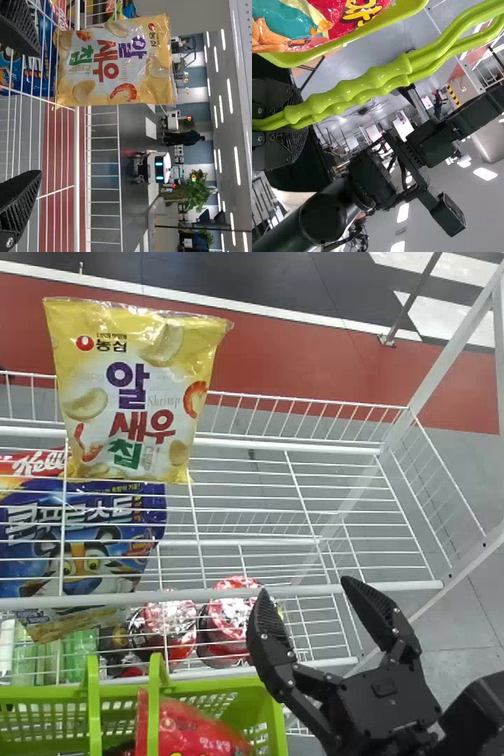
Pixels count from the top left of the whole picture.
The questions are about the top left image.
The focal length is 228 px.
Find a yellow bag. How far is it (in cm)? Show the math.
Position in the image: (118, 61)
Edges: (59, 68), (171, 58)
Size in the image = sqrt((171 - 59)^2 + (68 - 58)^2) = 112 px
True size: about 21.8 cm
Depth = focal length * true size / size in the image = 228 * 21.8 / 112 = 44.4 cm
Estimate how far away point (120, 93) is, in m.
0.426
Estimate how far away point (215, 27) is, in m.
2.258
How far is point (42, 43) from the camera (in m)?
0.457
